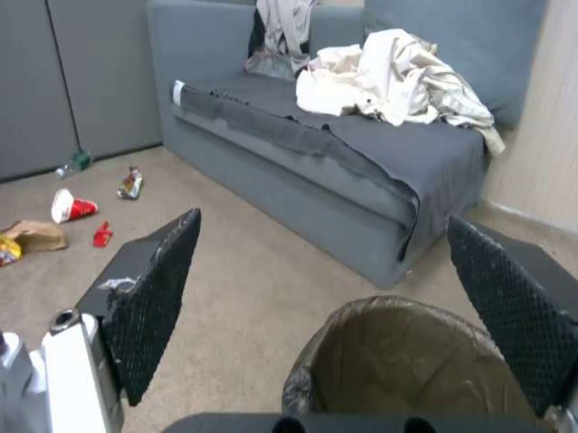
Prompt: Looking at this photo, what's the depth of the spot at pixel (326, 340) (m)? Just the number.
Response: 0.334

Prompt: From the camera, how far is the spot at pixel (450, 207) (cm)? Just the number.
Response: 81.4

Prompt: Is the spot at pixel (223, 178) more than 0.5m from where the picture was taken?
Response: Yes.

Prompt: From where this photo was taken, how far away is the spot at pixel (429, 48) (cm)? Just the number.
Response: 100.8

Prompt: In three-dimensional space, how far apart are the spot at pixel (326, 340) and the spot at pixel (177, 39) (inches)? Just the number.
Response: 55.2

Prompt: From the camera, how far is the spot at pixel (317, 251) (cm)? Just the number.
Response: 92.3

